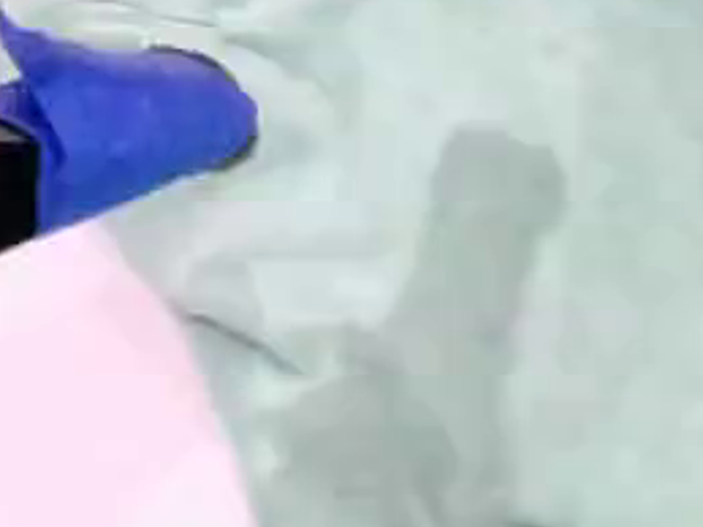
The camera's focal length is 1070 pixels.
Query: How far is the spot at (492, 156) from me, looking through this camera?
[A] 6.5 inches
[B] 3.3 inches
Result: A
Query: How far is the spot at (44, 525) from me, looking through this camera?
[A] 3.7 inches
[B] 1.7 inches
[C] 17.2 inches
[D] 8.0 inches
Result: D
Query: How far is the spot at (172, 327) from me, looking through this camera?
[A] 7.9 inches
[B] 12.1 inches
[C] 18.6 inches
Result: A
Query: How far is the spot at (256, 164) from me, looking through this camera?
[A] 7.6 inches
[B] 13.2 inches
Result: A
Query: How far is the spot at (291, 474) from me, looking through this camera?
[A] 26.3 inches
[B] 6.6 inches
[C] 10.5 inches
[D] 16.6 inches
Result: B
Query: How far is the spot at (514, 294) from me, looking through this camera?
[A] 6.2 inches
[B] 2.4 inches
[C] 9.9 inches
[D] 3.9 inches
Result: A
